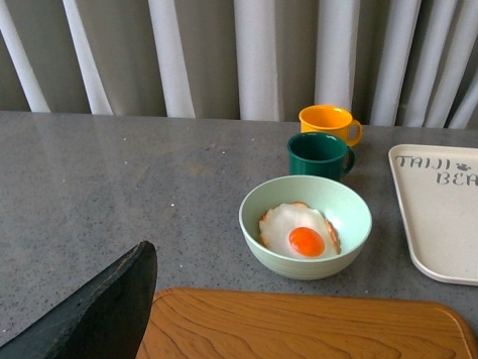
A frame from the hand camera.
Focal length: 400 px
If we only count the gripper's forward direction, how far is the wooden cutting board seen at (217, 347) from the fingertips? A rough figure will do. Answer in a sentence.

Looking down the gripper's axis, the fingertips are behind the wooden cutting board seen at (217, 347) by 0.13 m.

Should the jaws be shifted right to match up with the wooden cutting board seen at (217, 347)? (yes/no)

no

